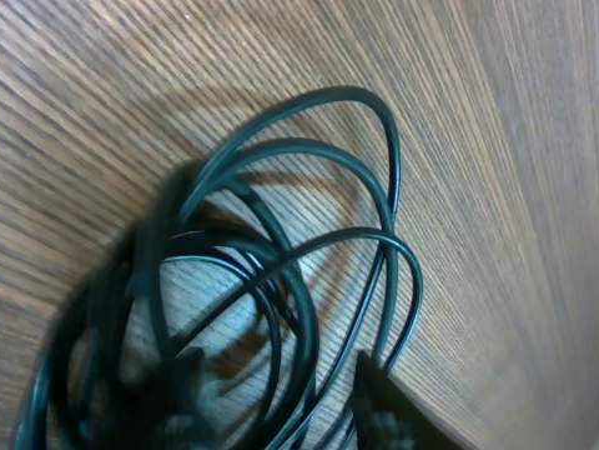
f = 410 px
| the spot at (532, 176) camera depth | 21.7 cm |
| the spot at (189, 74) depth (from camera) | 9.7 cm |
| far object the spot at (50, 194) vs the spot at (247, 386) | The spot at (247, 386) |
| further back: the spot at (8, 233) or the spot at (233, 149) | The spot at (233, 149) |
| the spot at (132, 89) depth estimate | 9.1 cm |
